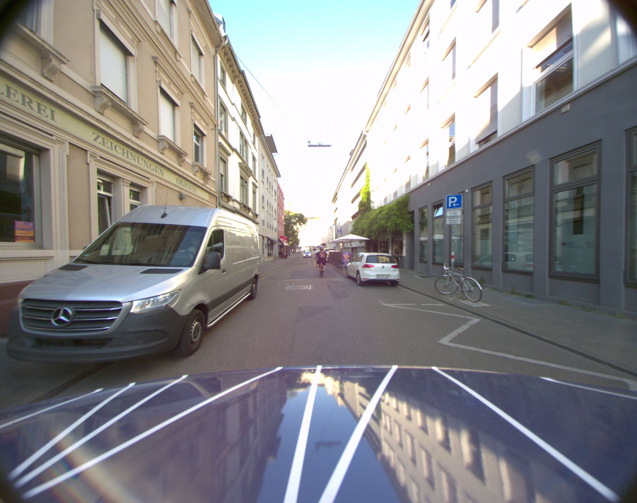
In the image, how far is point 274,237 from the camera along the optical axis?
34.2 m

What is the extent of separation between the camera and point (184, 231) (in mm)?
4120

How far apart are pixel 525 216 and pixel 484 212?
1610 mm

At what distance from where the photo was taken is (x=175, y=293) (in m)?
3.21

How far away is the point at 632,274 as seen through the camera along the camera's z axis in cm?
455

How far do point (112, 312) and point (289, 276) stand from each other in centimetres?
1223

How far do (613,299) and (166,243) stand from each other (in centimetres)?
954

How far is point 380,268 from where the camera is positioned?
30.0 feet

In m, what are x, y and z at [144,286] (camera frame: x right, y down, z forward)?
(-2.39, 0.44, 3.06)

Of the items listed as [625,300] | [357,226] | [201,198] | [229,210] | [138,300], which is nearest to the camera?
[138,300]

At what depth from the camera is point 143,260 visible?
185 inches

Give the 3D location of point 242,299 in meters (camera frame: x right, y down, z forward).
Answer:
(-2.17, 1.27, 6.31)

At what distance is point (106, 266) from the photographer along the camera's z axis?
350cm

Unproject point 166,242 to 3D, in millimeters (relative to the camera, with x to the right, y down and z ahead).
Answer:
(-3277, -240, 4791)

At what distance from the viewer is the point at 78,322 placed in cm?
247

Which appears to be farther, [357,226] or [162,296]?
[357,226]

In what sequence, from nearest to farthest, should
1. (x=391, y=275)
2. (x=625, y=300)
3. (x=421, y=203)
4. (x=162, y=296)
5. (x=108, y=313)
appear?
(x=108, y=313)
(x=162, y=296)
(x=625, y=300)
(x=391, y=275)
(x=421, y=203)

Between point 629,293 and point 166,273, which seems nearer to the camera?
point 166,273

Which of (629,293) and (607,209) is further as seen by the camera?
(607,209)

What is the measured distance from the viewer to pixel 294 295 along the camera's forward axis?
28.3 ft

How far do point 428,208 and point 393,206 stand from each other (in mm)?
2991

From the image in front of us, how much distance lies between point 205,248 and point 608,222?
831cm

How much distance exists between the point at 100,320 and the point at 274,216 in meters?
32.6
